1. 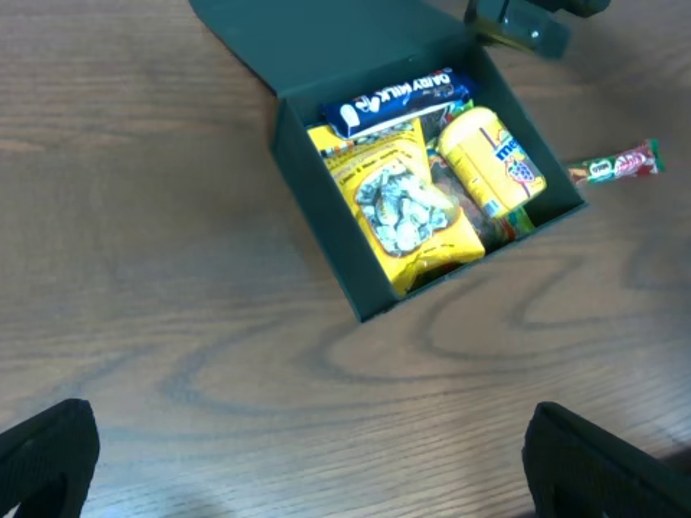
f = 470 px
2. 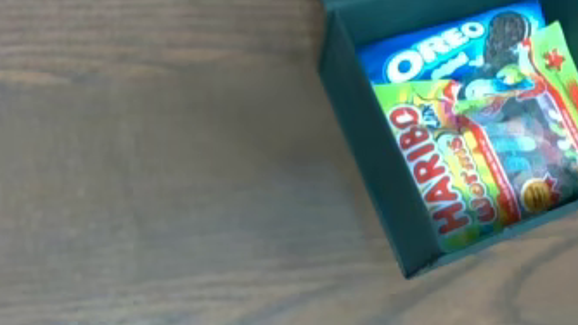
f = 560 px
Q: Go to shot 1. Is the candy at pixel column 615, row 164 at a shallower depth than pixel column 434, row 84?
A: nope
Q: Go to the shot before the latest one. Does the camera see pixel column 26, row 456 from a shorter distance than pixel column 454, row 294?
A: yep
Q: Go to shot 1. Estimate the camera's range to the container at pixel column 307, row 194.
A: Its depth is about 15.6 in.
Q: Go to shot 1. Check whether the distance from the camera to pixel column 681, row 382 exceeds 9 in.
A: yep
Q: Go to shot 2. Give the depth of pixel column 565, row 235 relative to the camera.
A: 16.2 in from the camera.
